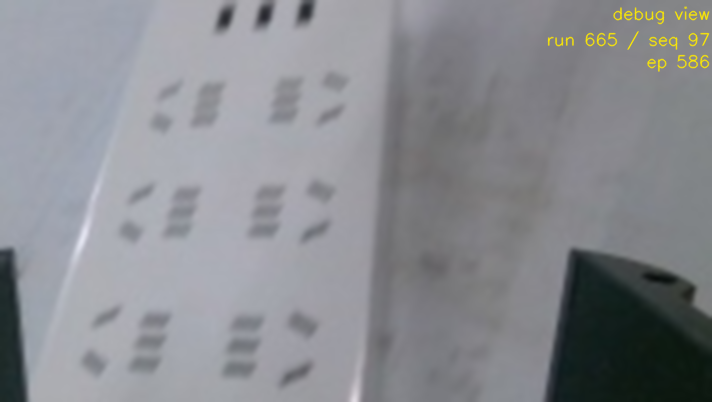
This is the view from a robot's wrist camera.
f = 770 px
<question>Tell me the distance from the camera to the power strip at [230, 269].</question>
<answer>about 20.3 cm</answer>
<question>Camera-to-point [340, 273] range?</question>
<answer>about 19.9 cm</answer>
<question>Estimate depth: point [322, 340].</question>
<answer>about 18.7 cm</answer>
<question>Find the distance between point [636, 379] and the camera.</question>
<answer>about 9.7 cm</answer>
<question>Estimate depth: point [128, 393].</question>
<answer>about 18.2 cm</answer>
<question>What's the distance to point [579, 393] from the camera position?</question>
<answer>about 11.4 cm</answer>
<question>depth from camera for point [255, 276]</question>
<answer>about 20.1 cm</answer>
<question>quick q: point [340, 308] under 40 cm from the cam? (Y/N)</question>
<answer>Y</answer>
